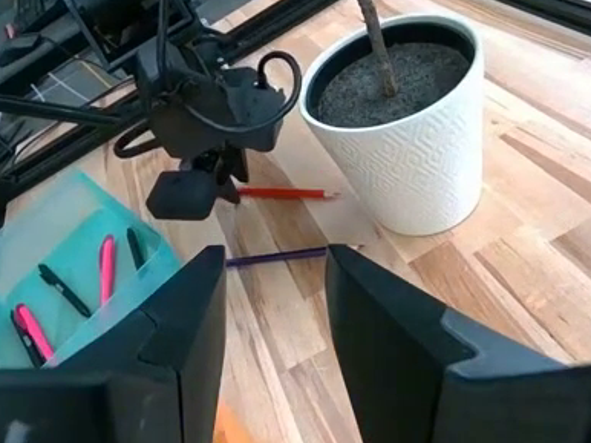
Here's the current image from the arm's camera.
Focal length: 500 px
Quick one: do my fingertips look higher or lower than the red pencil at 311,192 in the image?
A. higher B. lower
B

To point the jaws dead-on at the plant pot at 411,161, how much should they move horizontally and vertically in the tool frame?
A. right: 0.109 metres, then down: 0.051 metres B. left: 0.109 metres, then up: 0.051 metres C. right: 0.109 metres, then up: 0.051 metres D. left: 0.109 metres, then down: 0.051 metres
A

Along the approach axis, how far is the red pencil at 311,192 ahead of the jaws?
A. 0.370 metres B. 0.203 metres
A

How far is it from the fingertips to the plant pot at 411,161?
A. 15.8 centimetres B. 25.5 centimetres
B

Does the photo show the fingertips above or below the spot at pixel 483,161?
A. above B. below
B

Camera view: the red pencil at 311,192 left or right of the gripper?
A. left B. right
B

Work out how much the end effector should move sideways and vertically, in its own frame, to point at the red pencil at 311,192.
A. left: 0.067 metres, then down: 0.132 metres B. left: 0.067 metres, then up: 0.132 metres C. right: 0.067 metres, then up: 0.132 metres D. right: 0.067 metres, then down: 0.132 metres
D

